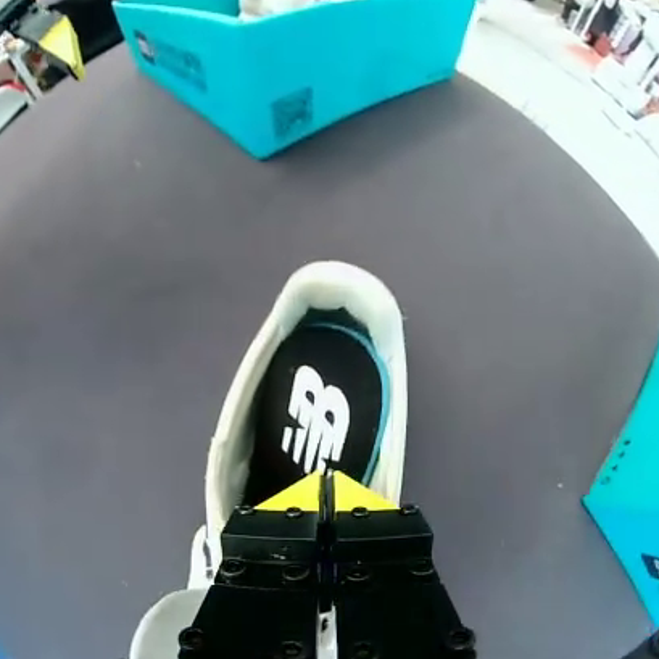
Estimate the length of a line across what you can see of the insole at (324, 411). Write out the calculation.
Real size ≈ 5.4 cm
Edge pixels: (256, 402), (384, 419)
Size in pixels = √((384 - 256)² + (419 - 402)²) = 129 px
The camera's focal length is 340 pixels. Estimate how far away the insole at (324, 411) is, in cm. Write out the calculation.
Depth = focal length · real size / size in pixels = 340 · 5.4 / 129 = 14.2 cm
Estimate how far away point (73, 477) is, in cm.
19.9
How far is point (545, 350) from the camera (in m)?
0.235
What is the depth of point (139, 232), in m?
0.250
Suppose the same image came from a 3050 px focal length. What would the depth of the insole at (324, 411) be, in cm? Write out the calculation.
Depth = focal length · real size / size in pixels = 3050 · 5.4 / 129 = 127.7 cm
